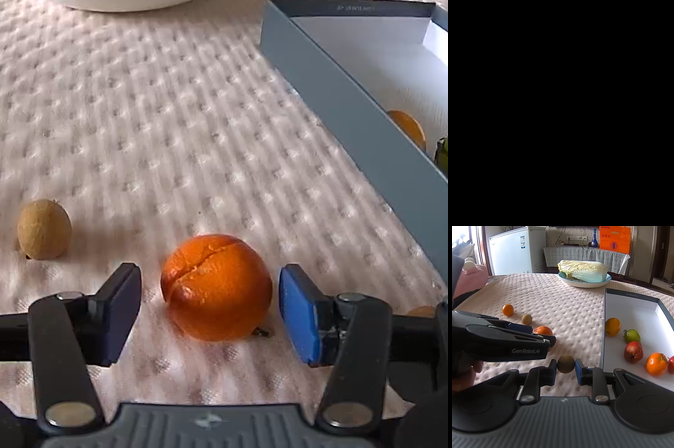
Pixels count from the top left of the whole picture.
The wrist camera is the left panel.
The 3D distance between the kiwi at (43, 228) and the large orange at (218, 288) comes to eight centimetres.
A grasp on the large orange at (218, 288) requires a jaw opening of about four centimetres.
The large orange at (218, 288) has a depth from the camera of fourteen centimetres.
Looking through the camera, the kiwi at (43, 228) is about seventeen centimetres away.
